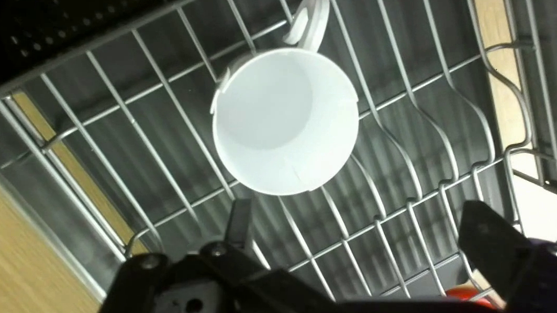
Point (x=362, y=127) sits 304 millimeters from the camera.
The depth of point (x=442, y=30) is 285 millimeters.
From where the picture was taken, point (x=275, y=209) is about 317 millimeters away.
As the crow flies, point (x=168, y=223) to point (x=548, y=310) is 258 millimeters.
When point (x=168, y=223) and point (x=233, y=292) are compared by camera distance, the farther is point (x=168, y=223).
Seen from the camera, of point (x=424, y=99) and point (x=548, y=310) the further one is point (x=424, y=99).
